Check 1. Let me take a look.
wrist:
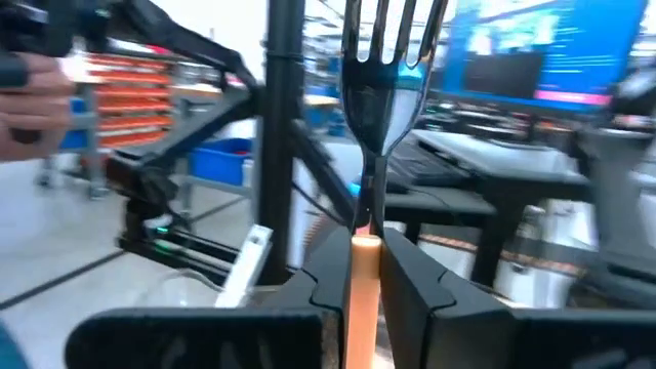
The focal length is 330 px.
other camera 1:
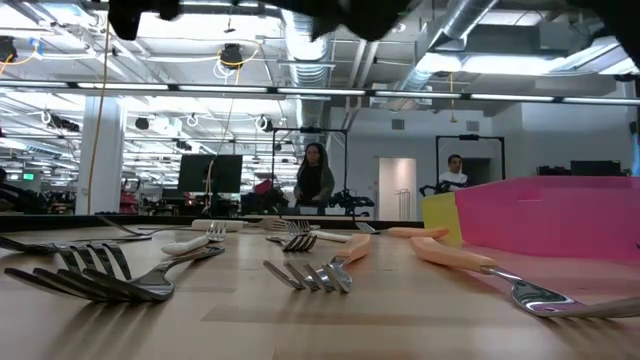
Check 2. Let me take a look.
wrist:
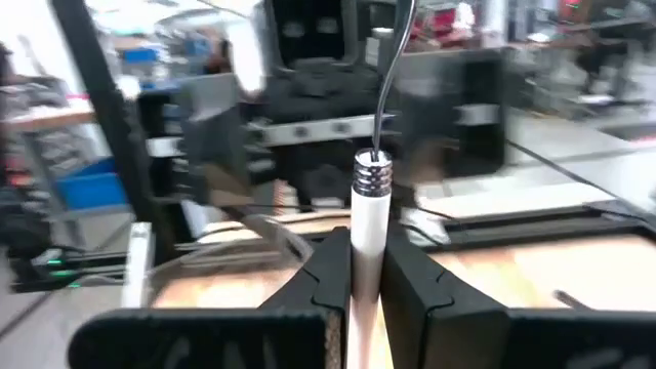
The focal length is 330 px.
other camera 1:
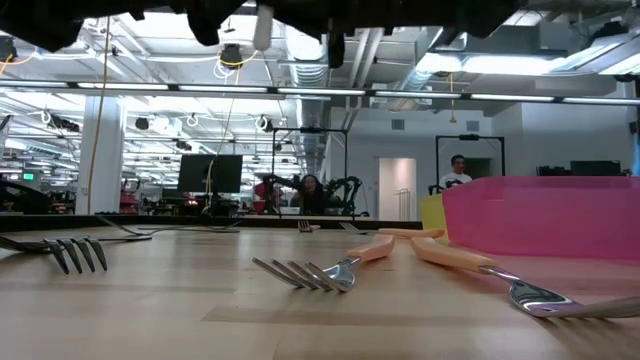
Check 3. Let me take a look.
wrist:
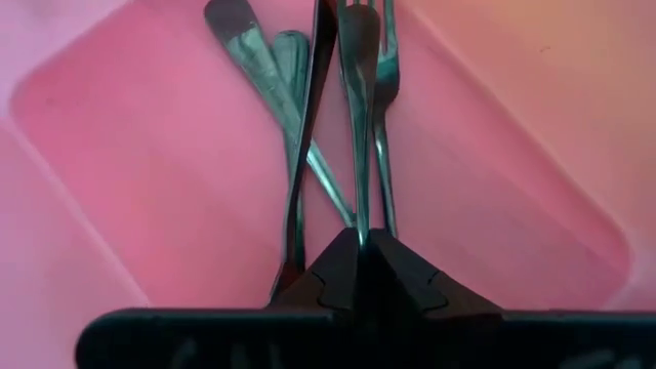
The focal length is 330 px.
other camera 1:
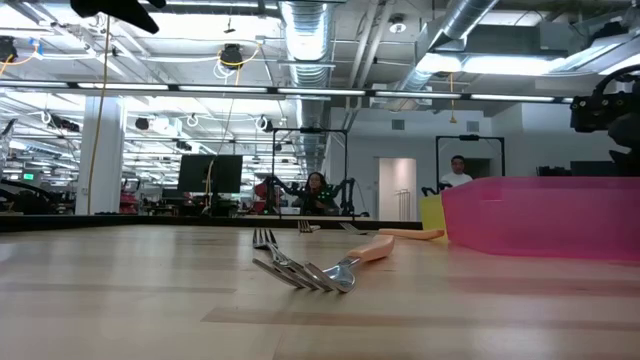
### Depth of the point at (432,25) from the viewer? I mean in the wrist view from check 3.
5.5 inches

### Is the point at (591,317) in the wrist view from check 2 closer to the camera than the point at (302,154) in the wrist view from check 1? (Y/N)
Y

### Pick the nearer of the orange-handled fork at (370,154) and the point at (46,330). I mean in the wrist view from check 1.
the orange-handled fork at (370,154)

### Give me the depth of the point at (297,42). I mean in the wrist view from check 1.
13.3 inches

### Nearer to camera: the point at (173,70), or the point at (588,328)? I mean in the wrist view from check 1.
the point at (588,328)

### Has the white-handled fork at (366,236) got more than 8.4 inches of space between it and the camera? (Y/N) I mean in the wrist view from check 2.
N

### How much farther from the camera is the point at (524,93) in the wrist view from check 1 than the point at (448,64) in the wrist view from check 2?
26.7 inches

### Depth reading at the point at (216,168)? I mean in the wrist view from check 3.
5.4 inches

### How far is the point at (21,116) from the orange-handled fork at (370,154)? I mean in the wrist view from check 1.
16.5 inches

